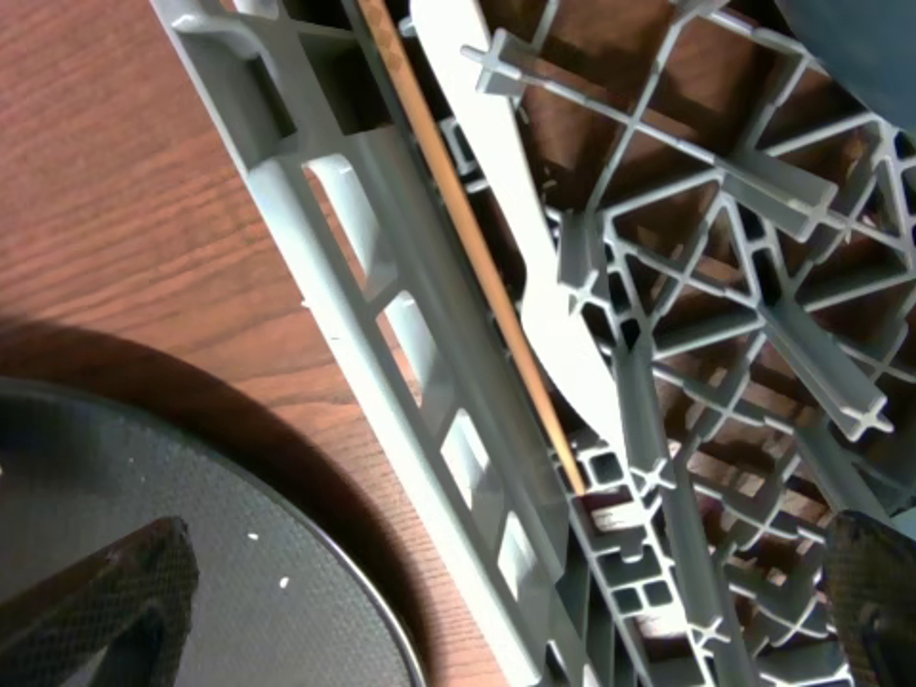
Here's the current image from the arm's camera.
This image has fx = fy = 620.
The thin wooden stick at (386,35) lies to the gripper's left.
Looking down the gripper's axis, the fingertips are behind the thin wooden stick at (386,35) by 14.4 centimetres.
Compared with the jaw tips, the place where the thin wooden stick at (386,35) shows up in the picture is higher.
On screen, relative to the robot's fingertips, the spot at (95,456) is higher.
